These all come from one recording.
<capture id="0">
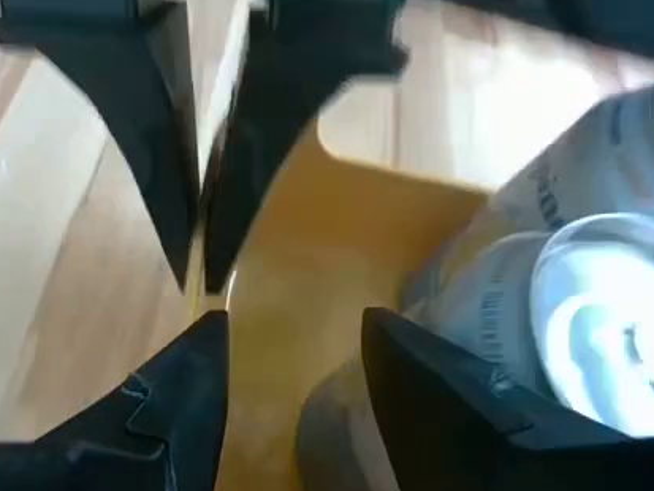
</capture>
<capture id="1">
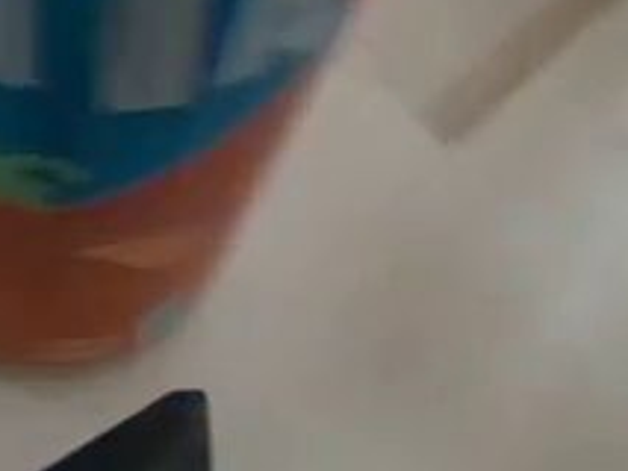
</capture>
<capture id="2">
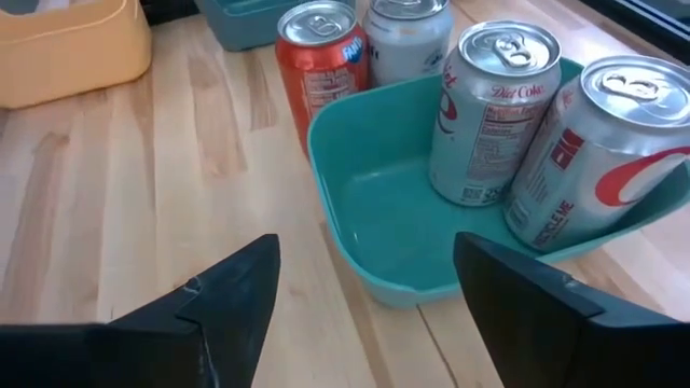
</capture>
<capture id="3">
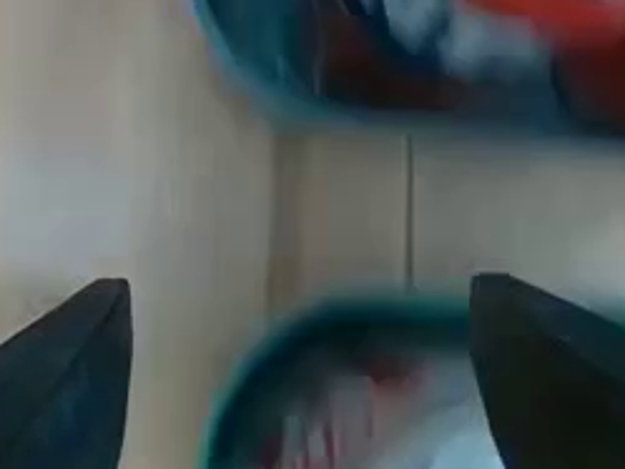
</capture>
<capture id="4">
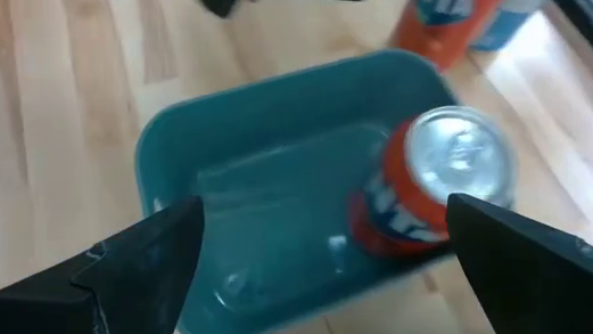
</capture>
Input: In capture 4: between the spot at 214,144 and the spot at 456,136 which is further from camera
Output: the spot at 214,144
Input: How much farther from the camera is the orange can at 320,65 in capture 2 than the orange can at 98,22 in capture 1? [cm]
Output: 14.6cm
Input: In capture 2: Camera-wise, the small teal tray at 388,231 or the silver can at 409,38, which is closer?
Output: the silver can
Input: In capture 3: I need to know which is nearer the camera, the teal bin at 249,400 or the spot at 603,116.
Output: the teal bin at 249,400
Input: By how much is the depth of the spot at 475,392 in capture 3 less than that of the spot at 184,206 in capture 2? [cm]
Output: 16.2cm
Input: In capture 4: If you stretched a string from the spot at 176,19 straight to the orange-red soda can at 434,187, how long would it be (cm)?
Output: 29.3cm
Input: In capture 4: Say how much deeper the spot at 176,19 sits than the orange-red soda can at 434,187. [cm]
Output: 18.0cm
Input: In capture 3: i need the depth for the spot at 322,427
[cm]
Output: 15.0cm
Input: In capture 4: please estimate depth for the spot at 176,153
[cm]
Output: 24.7cm
